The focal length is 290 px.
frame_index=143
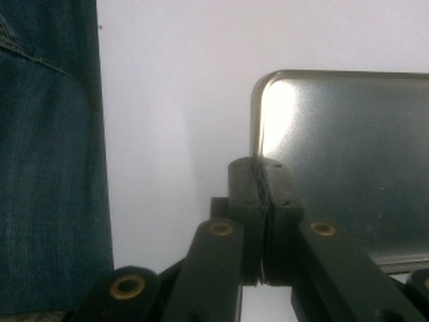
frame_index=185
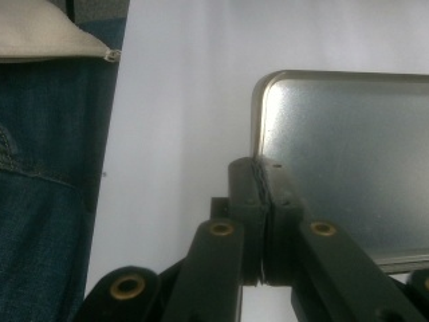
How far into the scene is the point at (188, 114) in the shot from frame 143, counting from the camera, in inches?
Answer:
7.4in
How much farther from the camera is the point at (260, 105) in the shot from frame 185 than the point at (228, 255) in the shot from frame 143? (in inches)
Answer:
3.3in
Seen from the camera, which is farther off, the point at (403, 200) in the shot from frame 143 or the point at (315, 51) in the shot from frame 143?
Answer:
the point at (315, 51) in the shot from frame 143
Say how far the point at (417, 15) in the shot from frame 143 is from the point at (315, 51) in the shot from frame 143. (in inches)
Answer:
3.2in
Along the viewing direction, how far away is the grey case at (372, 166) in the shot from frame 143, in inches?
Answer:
6.3in
